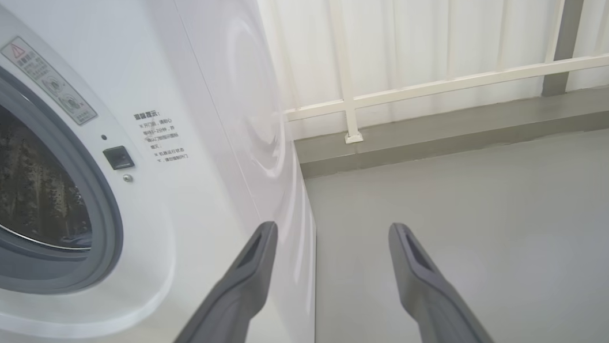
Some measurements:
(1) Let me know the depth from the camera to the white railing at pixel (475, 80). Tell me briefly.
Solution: About 111.6 cm.
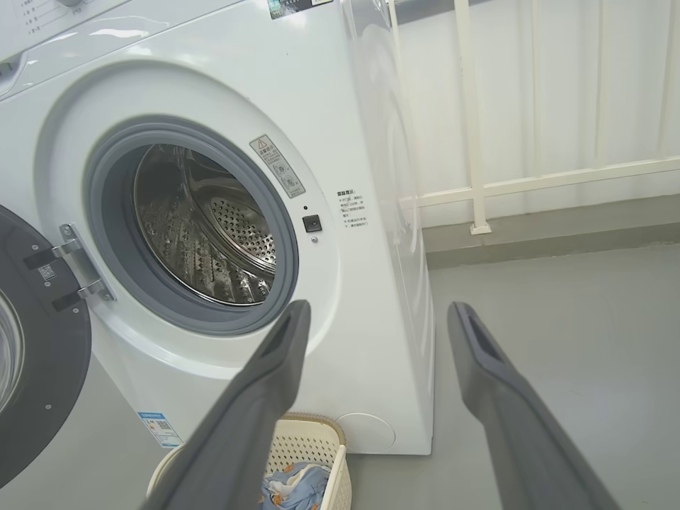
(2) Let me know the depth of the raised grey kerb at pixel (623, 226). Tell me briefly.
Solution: About 106.0 cm.
